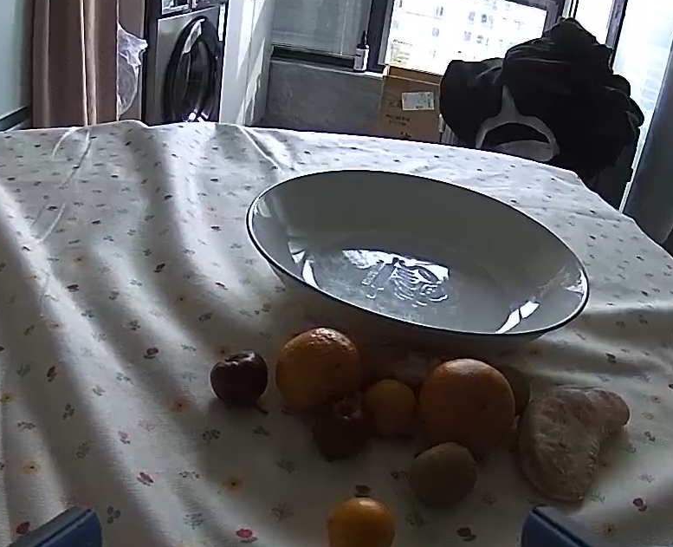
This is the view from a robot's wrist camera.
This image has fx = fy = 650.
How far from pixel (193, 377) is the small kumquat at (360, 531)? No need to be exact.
About 12 centimeters
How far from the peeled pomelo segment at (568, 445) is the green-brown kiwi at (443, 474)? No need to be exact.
About 7 centimeters
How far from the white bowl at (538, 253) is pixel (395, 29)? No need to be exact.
About 273 centimeters
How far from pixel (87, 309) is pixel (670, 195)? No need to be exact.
About 137 centimeters
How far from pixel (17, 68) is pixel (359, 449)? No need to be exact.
About 119 centimeters
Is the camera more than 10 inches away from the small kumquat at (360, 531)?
Nope
